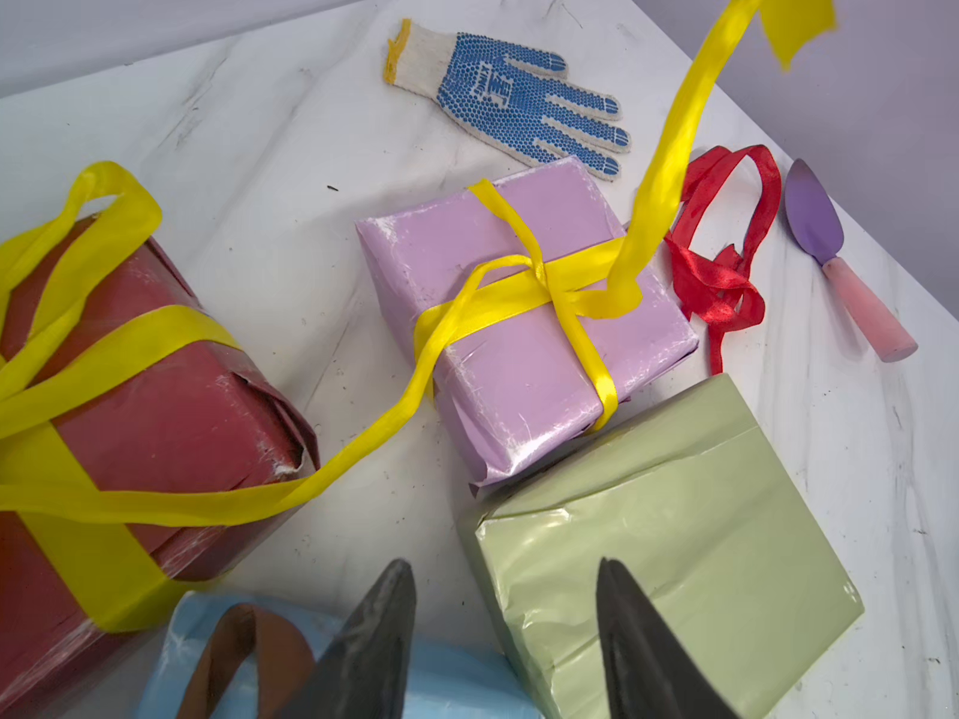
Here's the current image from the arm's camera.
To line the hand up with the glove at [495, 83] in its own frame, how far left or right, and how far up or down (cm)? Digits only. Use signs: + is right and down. [-1.4, -12.7]
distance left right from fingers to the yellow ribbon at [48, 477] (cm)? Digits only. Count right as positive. -15.4
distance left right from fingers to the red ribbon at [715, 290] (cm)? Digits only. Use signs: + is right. 17.3
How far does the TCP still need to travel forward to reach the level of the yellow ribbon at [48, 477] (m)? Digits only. 0.040
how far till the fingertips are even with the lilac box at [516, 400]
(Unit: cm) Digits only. 9.2
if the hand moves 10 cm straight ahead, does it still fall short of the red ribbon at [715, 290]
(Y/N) Y.
